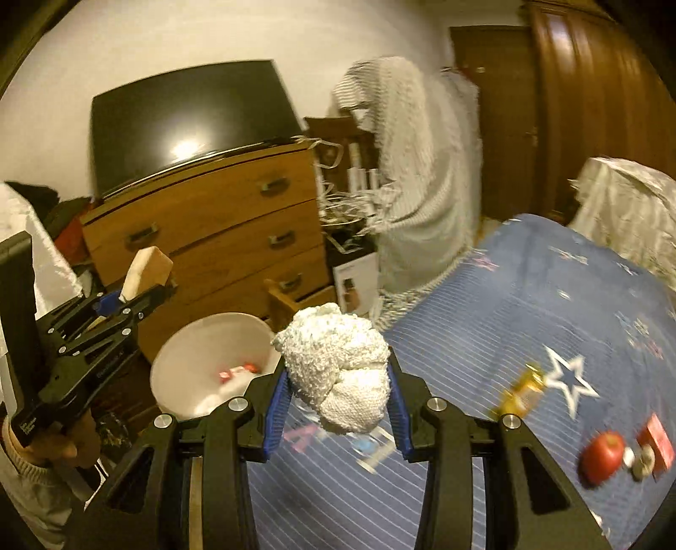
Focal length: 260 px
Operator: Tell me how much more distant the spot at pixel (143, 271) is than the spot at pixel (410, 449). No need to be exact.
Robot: 11 cm
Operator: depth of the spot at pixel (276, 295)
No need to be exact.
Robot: 57 cm
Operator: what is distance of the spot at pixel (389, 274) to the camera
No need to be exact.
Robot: 123 cm
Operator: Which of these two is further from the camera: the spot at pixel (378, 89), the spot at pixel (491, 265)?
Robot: the spot at pixel (378, 89)
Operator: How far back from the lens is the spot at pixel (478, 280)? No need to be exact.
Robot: 56 cm
